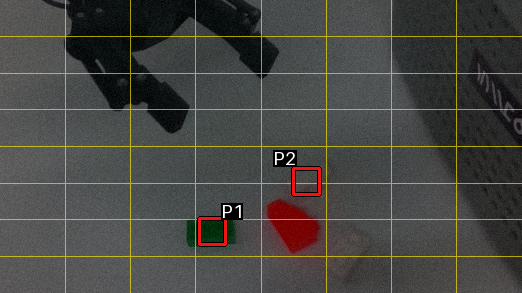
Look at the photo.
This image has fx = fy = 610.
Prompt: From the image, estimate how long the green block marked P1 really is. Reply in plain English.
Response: The longest side of the green block marked P1 is approximately 3.1 centimetres.

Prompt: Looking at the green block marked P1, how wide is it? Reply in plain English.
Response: From the image, the width of the green block marked P1 is estimated at 1.8 centimetres.

